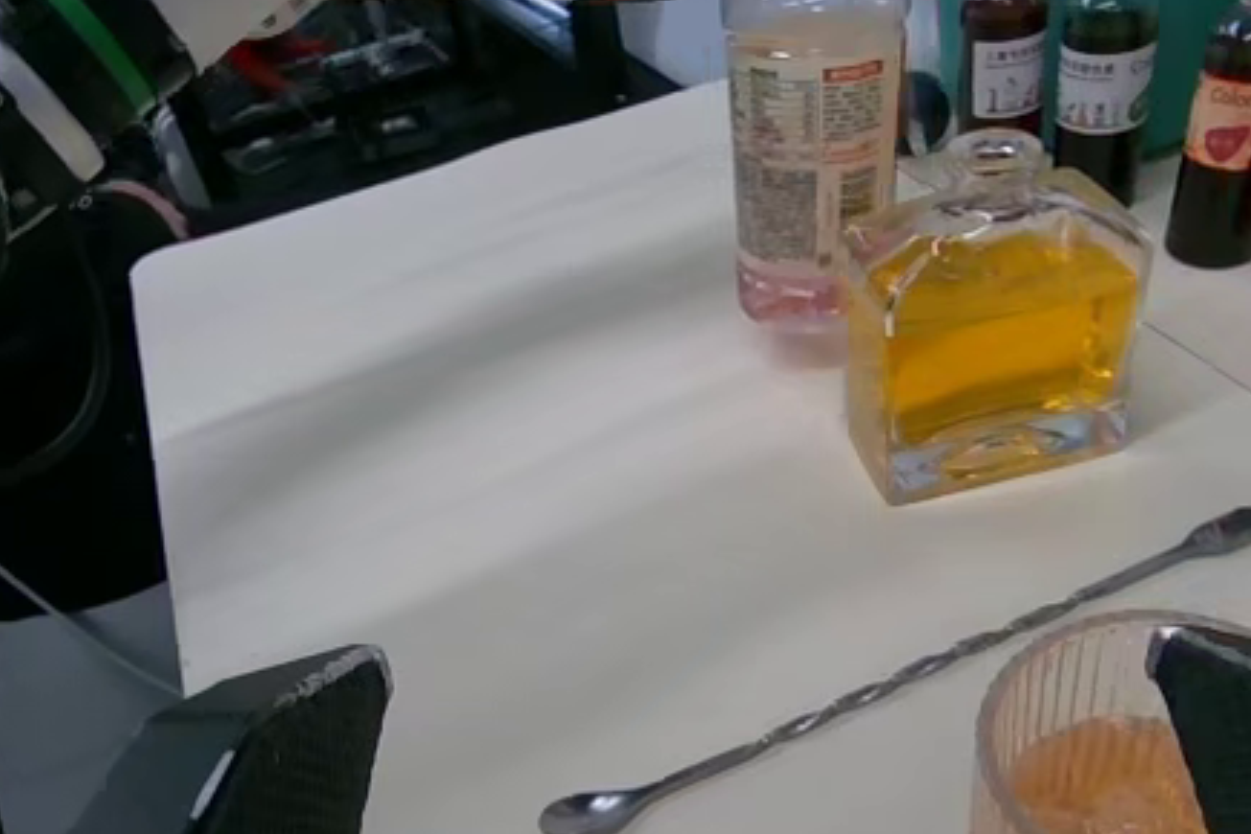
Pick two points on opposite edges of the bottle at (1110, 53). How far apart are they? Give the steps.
True size ≈ 3.8 cm
Endpoints: (1063, 48), (1151, 58)
Size in the image = √((1151 − 1063)² + (58 − 48)²) = 89 px
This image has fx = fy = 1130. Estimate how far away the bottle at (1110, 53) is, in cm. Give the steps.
Distance = focal length × true size ÷ size in the image = 1130 × 3.8 ÷ 89 = 48.2 cm
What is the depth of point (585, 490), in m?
0.43
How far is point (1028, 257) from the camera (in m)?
0.37
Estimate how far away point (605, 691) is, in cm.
35.4
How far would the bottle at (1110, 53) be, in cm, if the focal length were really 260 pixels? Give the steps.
Distance = focal length × true size ÷ size in the image = 260 × 3.8 ÷ 89 = 11.1 cm
